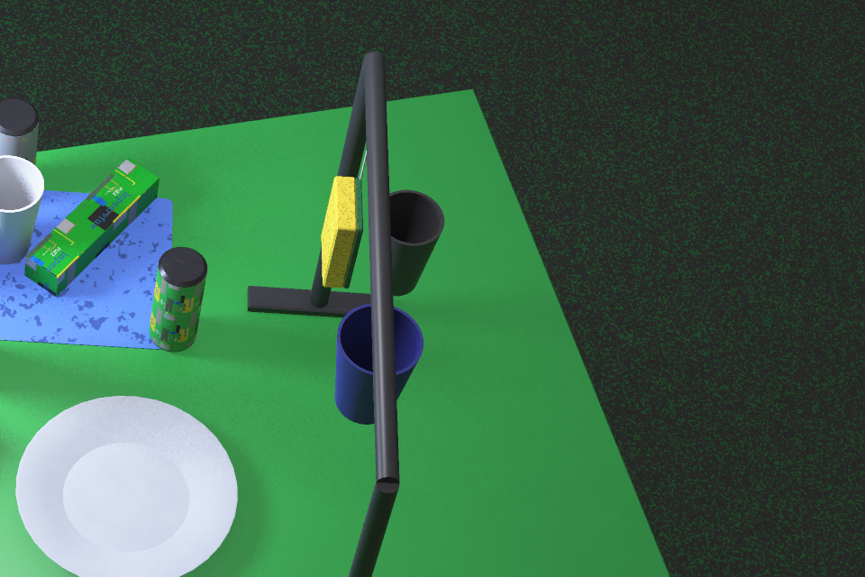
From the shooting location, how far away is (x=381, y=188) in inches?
99.21

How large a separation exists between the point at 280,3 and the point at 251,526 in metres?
1.568

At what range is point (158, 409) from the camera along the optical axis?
2.841 metres

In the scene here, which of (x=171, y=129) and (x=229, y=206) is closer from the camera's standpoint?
(x=229, y=206)

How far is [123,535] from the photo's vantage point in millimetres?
2761

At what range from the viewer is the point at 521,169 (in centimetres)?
408.0

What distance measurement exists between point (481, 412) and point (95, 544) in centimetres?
46.6

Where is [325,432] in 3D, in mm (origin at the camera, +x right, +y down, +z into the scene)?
(-117, 158, 2882)

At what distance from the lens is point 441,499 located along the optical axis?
2856mm

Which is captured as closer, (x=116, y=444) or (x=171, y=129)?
(x=116, y=444)

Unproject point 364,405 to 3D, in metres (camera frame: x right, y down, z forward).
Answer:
(-0.064, 0.110, 2.476)

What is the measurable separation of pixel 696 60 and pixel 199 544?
5.828ft

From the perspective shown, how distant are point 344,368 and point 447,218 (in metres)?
0.665

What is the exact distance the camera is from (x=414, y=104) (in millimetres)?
3172

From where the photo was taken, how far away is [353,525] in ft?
9.251

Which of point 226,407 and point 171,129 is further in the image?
point 171,129

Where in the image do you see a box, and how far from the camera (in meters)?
[91, 227], 2.938 meters

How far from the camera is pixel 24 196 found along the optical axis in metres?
2.919
